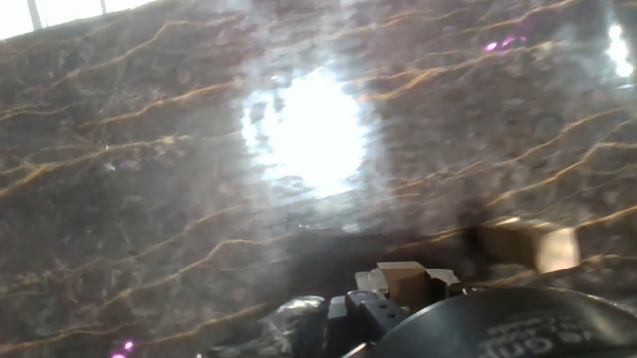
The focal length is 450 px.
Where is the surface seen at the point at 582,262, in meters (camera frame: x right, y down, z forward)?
(0.173, 0.054, 0.304)

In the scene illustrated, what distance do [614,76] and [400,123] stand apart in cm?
14.9

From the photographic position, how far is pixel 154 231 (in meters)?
0.294

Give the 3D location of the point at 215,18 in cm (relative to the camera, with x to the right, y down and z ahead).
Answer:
(-7.1, -10.7, 29.5)

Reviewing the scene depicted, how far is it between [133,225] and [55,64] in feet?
0.378

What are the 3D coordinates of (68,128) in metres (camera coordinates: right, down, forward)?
(-0.165, -0.034, 0.292)

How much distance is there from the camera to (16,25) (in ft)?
0.953

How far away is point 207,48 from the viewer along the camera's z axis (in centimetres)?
29.5

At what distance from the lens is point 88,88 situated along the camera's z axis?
0.292 metres

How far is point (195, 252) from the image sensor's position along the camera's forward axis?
0.968ft

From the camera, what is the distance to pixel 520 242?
243 mm

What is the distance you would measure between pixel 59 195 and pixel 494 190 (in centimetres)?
28.4

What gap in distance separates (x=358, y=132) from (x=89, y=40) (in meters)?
0.184

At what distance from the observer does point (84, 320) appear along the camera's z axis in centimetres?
29.2

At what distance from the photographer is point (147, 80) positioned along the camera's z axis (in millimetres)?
294

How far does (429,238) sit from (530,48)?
0.472ft

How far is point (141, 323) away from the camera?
294mm

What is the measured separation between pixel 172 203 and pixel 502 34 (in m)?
0.245
